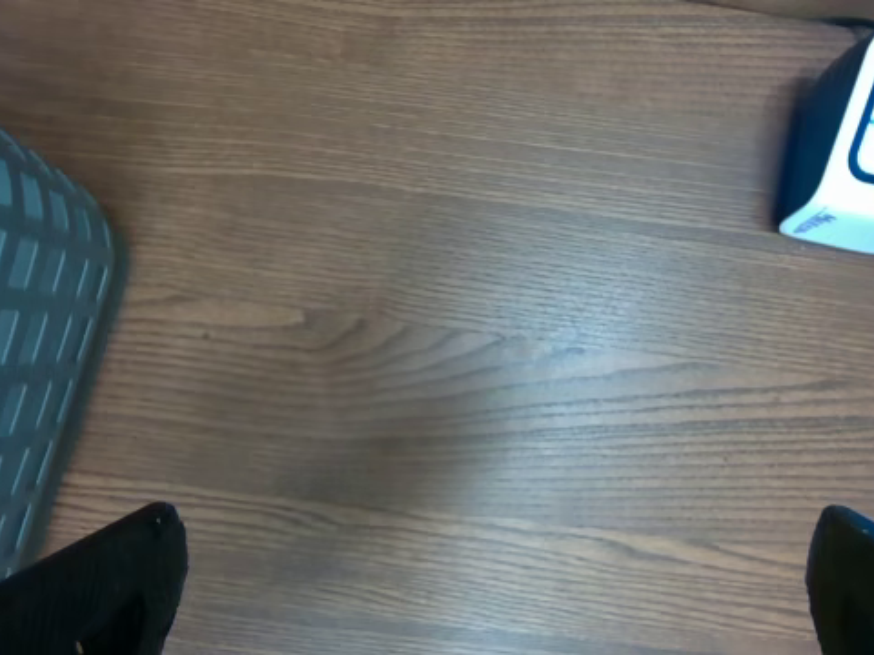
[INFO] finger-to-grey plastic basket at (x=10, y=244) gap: 283 millimetres
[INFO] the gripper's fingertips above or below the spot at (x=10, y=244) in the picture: below
